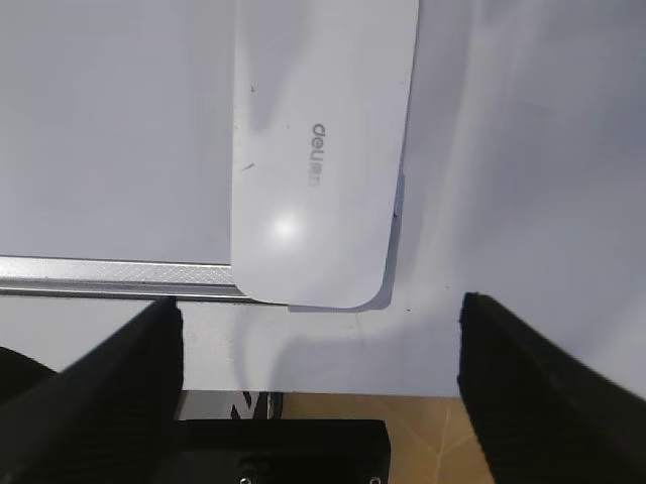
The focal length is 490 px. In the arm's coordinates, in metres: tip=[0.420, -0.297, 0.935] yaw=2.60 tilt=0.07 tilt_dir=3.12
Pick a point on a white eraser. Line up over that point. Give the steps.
White eraser: at (318, 151)
Where the gripper would land: (305, 216)
Gap right in the image ≈ 0.005 m
Gap up in the image ≈ 0.025 m
Image right, in the arm's axes = (cos(yaw), sin(yaw)) = (cos(2.60), sin(2.60)) = (-0.857, 0.516)
Image up, in the arm's axes = (-sin(yaw), cos(yaw)) = (-0.516, -0.857)
Move = gap right * image right + gap up * image up = 0.005 * (-0.857, 0.516) + 0.025 * (-0.516, -0.857) = (-0.017, -0.019) m
Goal = tip + move = (0.420, -0.297) + (-0.017, -0.019) = (0.403, -0.316) m
Length of the move = sqrt((-0.017)^2 + (-0.019)^2) = 0.025 m
Lined up before moving (within 0.02 m)? 0.025 >= 0.02, so no
